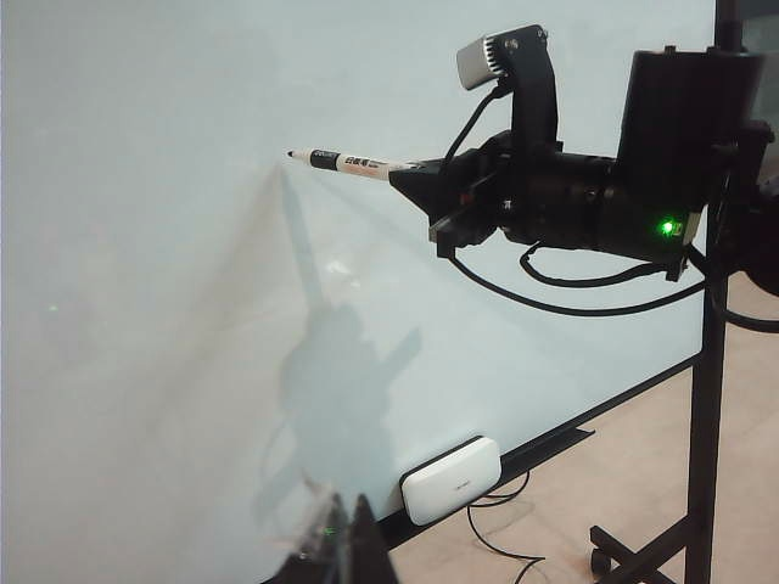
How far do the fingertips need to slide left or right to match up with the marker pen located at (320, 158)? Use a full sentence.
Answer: The off-center distance of the marker pen located at (320, 158) from the gripper centerline is 0.06 m to the left.
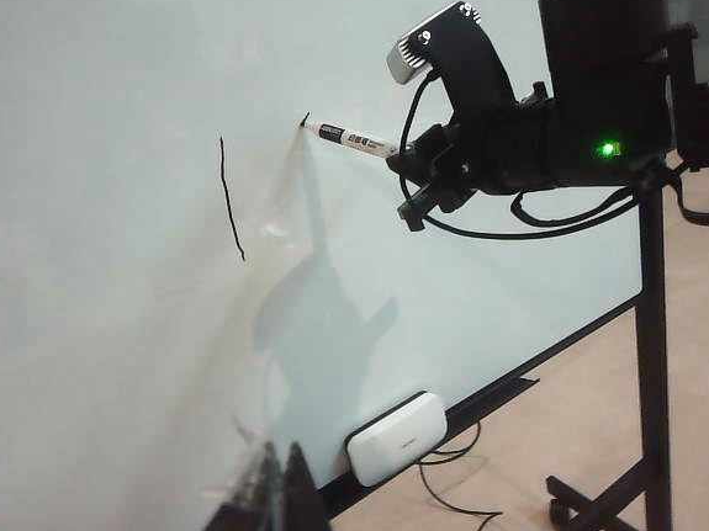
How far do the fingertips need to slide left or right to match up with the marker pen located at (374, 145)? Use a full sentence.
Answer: The off-center distance of the marker pen located at (374, 145) from the gripper centerline is 0.04 m to the right.
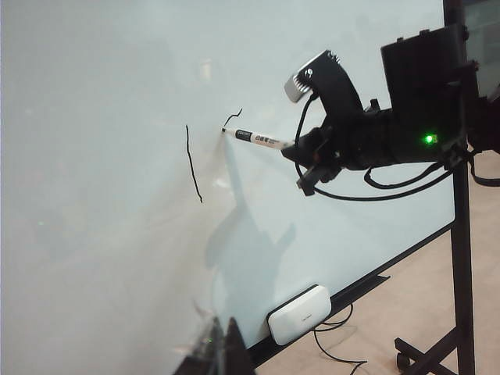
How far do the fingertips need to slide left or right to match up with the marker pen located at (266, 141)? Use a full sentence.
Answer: The off-center distance of the marker pen located at (266, 141) from the gripper centerline is 0.02 m to the right.
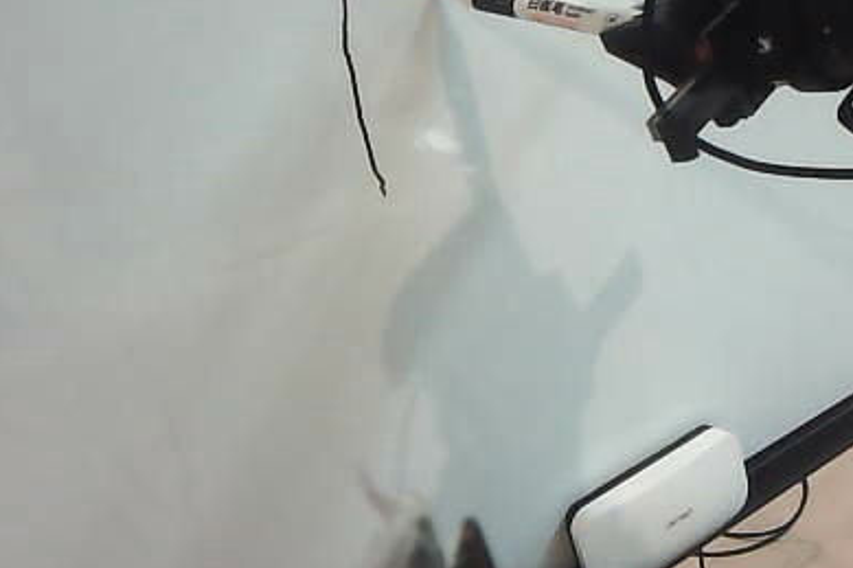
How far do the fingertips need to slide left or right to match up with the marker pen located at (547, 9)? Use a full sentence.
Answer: The off-center distance of the marker pen located at (547, 9) from the gripper centerline is 0.01 m to the right.
